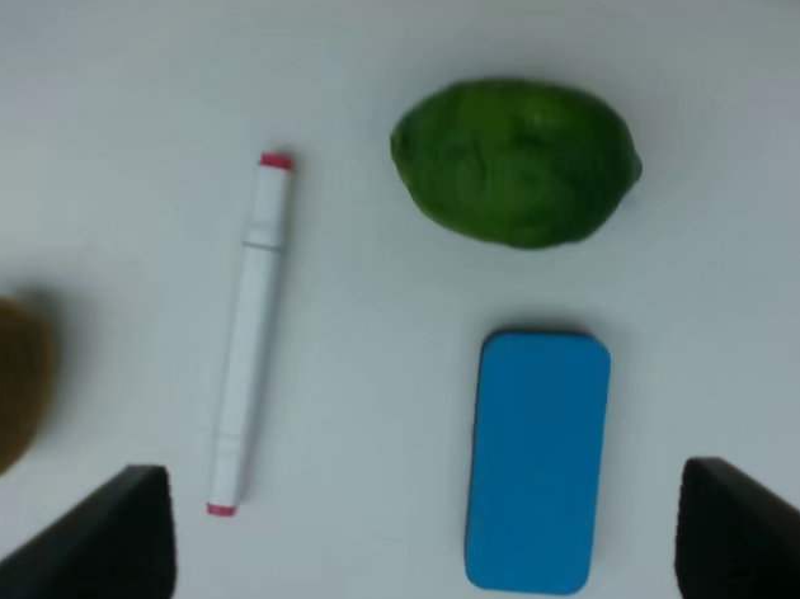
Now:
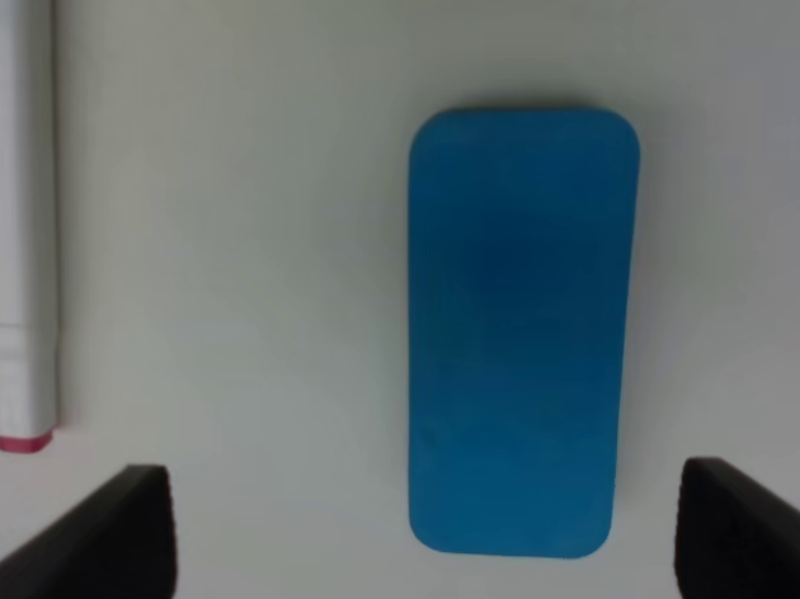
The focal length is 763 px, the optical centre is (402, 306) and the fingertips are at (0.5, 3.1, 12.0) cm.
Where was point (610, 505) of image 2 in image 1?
[589, 559]
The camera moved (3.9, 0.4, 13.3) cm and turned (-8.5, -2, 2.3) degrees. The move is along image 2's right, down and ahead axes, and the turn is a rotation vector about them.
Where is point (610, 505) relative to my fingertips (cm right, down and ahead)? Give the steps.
Same point in image 1: (589, 559)
Lens distortion: small
Corrected for the turn = (589, 559) rotated by (8.5, 2, -2.3) degrees = (618, 432)
Parallax in y = 432 - 505 = -73 px
Pixels from centre = 432 - 306 = 126 px
Depth = (focal length · move down - pixels from centre · move ahead) / parallax = (763 · 0.4 - 126 · 13.3) / (-73) = (305.2 - 1675.8) / (-73) = -1370.6 / (-73) = 18.8 cm
Right of the camera = (x - centre x) · depth / focal length = (610 - 402) · 18.8 / 763 = 5.1 cm
Down from the camera = (y - centre y) · depth / focal length = (505 - 306) · 18.8 / 763 = 4.9 cm
Offset = (right, down, depth) - fingertips = (5.1, 4.9, 18.8) - (0.5, 3.1, 12.0) = (4.6, 1.8, 6.8) cm
Between the fingers? no
